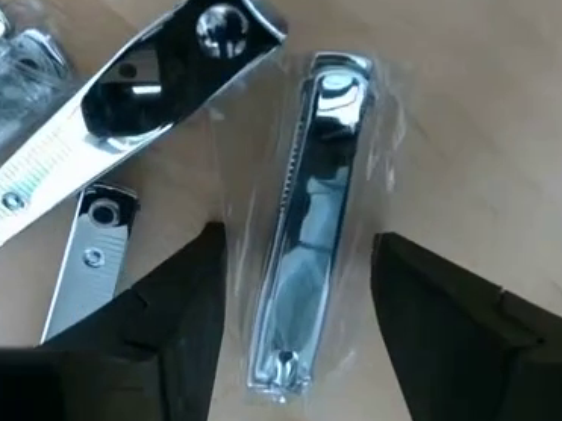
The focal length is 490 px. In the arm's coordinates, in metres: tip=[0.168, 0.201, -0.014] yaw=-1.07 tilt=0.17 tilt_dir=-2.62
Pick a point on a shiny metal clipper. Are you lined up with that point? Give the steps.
Shiny metal clipper: at (44, 174)
Going straight down, the gripper lands at: (295, 247)
Error right in the image ≈ -0.044 m
Error up in the image ≈ 0.031 m
Image right, in the arm's axes = (cos(yaw), sin(yaw)) = (cos(-1.07), sin(-1.07)) = (0.480, -0.877)
Image up, in the arm's axes = (-sin(yaw), cos(yaw)) = (0.877, 0.480)
Move = error right × image right + error up × image up = -0.044 × (0.480, -0.877) + 0.031 × (0.877, 0.480) = (0.006, 0.053) m
Target = tip + move = (0.168, 0.201) + (0.006, 0.053) = (0.174, 0.254) m
Length of the move = √(0.006² + 0.053²) = 0.053 m
Lined up (within 0.02 m)? 0.053 ≥ 0.02, so no
